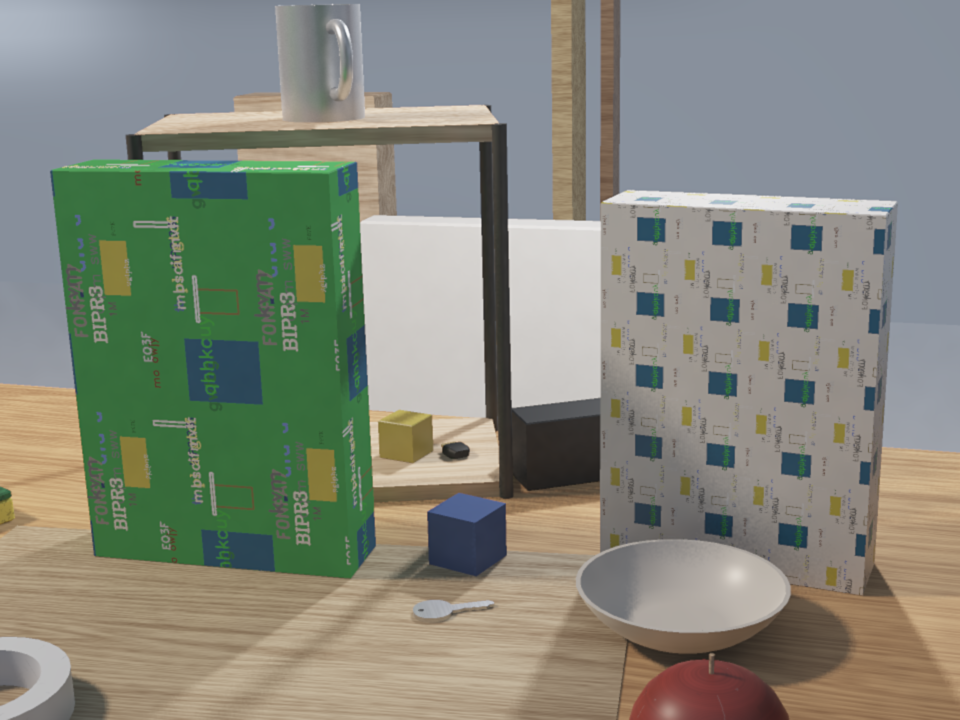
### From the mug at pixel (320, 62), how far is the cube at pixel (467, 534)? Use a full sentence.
The 3D distance between the mug at pixel (320, 62) and the cube at pixel (467, 534) comes to 39.0 cm.

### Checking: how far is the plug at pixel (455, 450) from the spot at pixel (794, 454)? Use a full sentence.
The distance from the plug at pixel (455, 450) to the spot at pixel (794, 454) is 33.7 cm.

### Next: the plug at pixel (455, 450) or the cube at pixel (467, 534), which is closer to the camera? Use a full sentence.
In the depth comparison of the plug at pixel (455, 450) and the cube at pixel (467, 534), the closer one is the cube.

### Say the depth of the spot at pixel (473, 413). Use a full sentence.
The photo places the spot at pixel (473, 413) at a depth of 223.8 cm.

